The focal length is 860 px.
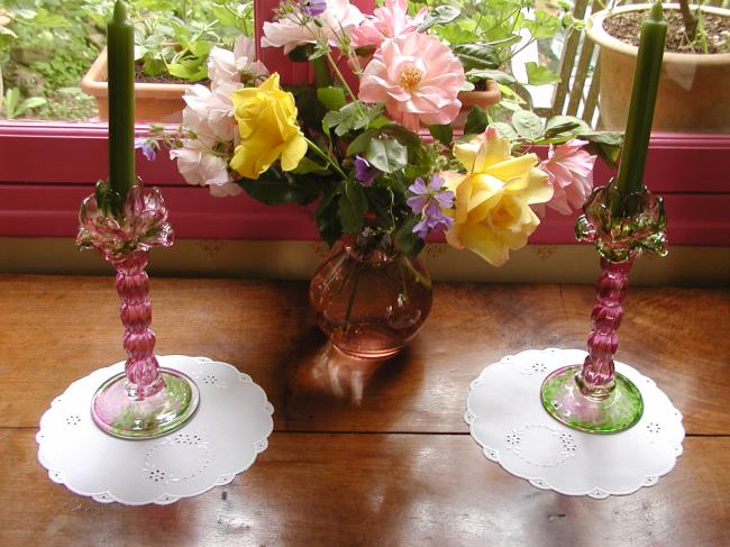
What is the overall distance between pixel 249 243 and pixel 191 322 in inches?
6.0

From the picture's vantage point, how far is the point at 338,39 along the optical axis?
786 mm

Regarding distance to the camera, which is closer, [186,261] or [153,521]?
[153,521]

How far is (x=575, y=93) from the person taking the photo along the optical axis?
1.14 m

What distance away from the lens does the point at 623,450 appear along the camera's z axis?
856 millimetres

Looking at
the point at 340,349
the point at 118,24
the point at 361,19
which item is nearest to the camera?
the point at 118,24

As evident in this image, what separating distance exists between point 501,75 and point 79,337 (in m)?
0.56

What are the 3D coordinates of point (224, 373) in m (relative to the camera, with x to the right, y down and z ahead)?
(-0.16, 0.11, 0.95)

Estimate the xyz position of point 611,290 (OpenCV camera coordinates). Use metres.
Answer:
(0.24, 0.02, 0.83)

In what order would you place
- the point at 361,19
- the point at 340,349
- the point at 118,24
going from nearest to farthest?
1. the point at 118,24
2. the point at 361,19
3. the point at 340,349

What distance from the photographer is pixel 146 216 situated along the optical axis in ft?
2.47

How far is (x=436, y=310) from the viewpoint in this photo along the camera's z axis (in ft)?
3.52

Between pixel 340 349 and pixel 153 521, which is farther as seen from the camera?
pixel 340 349

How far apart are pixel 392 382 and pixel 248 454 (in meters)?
0.19

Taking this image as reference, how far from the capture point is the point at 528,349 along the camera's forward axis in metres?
1.01

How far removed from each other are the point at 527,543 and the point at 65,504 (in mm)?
412

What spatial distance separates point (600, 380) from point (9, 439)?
60cm

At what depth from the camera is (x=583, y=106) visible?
114cm

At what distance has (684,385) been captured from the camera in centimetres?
96

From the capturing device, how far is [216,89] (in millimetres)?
785

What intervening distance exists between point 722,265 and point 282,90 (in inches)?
27.6

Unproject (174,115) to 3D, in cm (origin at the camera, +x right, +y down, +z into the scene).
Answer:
(-24, -20, 106)

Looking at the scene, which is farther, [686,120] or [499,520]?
[686,120]
